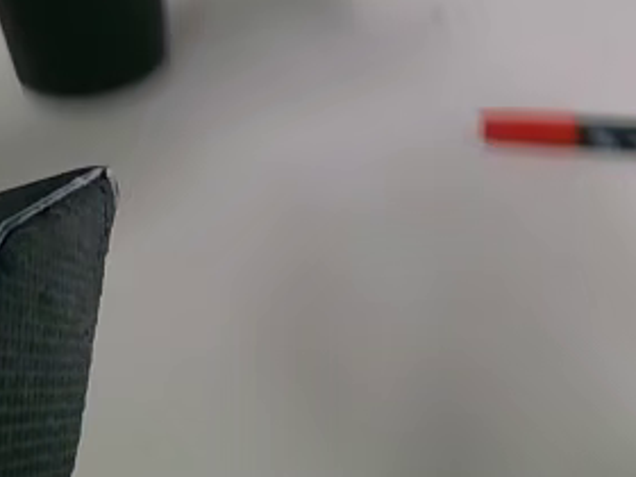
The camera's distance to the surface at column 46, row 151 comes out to 32.0 centimetres.
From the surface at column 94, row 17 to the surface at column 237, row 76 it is 6.2 centimetres.
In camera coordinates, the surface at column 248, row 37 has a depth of 38.1 centimetres.
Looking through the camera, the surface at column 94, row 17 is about 32.1 centimetres away.
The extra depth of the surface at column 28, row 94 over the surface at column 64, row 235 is 26.5 centimetres.
